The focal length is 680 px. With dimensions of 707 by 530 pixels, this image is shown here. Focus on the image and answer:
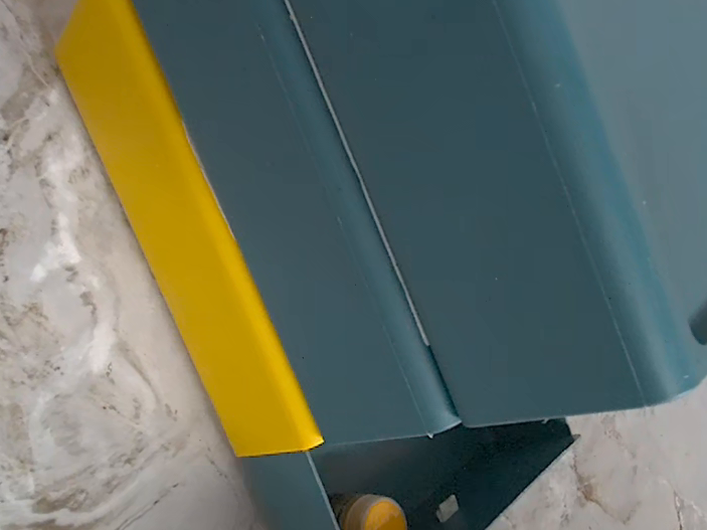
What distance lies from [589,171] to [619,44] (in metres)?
0.04

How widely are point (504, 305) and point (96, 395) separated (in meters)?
0.20

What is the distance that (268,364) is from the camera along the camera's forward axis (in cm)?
27.8

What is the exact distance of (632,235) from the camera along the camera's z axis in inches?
6.77

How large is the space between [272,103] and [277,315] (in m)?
0.08

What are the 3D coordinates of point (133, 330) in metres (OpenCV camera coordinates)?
(-0.107, 0.031, 0.317)

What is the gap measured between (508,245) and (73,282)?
0.680 ft

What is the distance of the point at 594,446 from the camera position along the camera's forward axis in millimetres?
528

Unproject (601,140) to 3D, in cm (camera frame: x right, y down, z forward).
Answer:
(5.9, -2.6, 17.3)

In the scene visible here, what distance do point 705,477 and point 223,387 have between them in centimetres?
51.1

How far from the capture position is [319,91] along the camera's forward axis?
222 mm

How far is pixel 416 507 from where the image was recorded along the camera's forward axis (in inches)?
15.49

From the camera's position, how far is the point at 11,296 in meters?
0.29

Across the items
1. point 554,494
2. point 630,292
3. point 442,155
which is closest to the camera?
point 630,292

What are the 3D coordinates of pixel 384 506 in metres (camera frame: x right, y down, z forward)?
(0.015, 0.119, 0.340)

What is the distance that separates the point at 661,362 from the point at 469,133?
7.3cm

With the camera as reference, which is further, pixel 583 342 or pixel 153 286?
pixel 153 286

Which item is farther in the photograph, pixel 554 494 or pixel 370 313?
pixel 554 494

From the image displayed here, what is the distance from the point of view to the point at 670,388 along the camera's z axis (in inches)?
6.74

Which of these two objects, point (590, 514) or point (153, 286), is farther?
point (590, 514)

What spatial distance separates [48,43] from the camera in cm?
33.1

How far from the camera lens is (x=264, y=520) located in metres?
0.33

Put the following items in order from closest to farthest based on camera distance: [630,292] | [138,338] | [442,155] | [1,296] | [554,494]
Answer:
1. [630,292]
2. [442,155]
3. [1,296]
4. [138,338]
5. [554,494]
